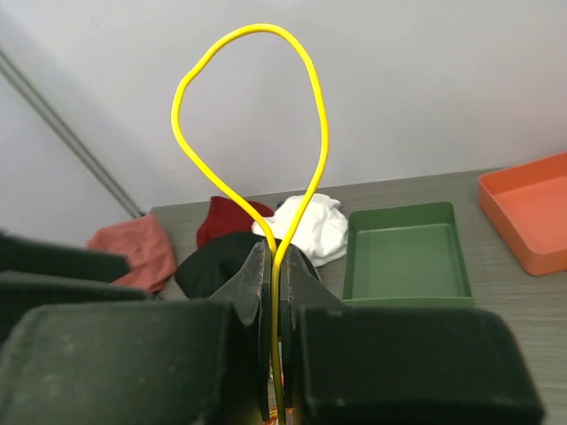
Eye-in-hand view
What's the range from the camera to point x=330, y=241 in inches? Round it.
Roughly 26 inches.
What's the camera's distance to point x=206, y=209 in inches? Round it.
Roughly 36 inches.
Given point x=315, y=226 and point x=427, y=53, return the one farther from the camera.
Point x=315, y=226.
How far from point x=495, y=14 is point x=427, y=53 in inches? Round it.
Roughly 4 inches.
I'm checking: point x=491, y=36 further than 43 inches from the camera? True or false?
False.
How far are point x=315, y=226 and point x=206, y=209 from each other in inches? Round it.
Roughly 15 inches.
How far back from the lens is point x=495, y=77 in inches? Round it.
Roughly 22 inches.
Work out how far point x=495, y=14 is from the camera's viewpoint. Give it in inches. Round it.
Roughly 20 inches.
